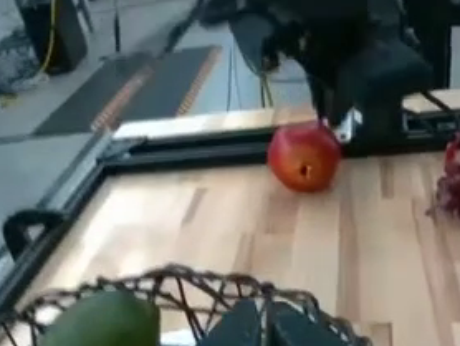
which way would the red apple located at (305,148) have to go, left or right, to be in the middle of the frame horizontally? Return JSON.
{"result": "left"}
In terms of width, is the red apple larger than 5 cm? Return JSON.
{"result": true}
